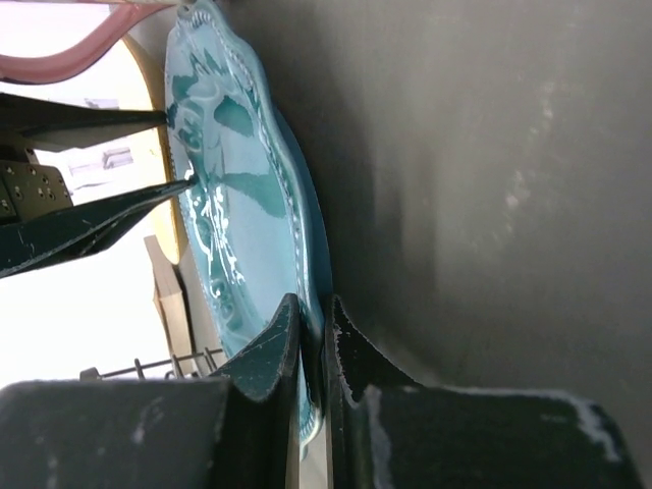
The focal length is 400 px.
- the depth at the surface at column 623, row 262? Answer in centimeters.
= 6.3
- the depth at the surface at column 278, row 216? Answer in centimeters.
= 17.8
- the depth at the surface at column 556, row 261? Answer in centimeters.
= 7.3
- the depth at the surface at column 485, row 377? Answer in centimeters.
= 9.7
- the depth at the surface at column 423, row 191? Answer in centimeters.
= 9.9
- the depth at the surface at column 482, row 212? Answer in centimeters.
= 8.5
